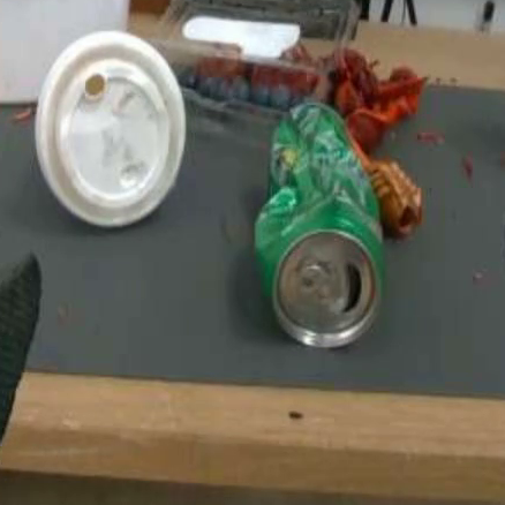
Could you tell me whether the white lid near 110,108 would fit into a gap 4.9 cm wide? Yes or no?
no
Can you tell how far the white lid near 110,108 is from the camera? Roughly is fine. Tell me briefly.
About 33 cm from the camera.
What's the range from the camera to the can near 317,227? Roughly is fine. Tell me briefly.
Roughly 27 cm.
